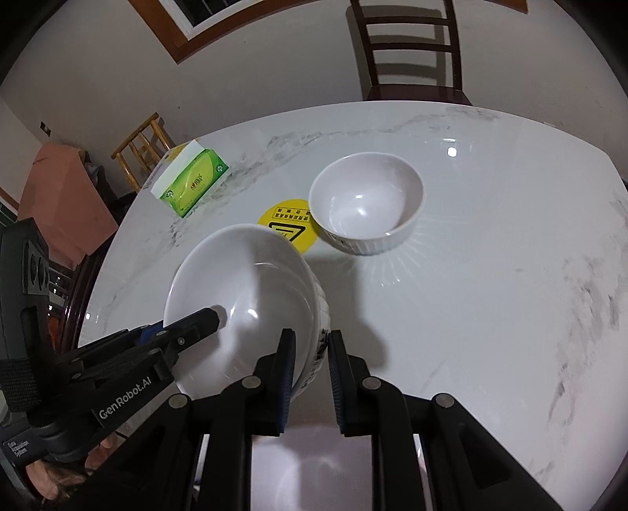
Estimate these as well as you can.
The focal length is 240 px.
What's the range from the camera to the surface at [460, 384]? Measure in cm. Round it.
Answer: 17cm
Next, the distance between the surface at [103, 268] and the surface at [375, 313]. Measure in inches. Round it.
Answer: 28in
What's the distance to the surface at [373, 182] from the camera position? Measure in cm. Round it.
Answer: 26cm
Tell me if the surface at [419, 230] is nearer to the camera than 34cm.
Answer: yep
